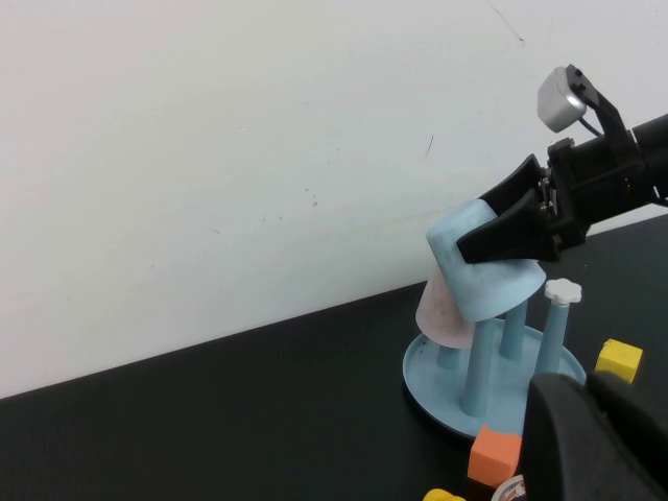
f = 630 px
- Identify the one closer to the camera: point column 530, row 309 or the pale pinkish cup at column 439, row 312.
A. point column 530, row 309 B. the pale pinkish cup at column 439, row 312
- B
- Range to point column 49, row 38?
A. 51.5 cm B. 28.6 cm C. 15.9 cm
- A
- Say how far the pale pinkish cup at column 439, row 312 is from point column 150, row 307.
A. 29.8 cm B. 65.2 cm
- A
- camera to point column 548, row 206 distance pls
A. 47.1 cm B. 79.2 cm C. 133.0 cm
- A
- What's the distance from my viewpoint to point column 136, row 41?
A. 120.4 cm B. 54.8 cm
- B
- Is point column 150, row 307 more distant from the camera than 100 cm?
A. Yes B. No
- B
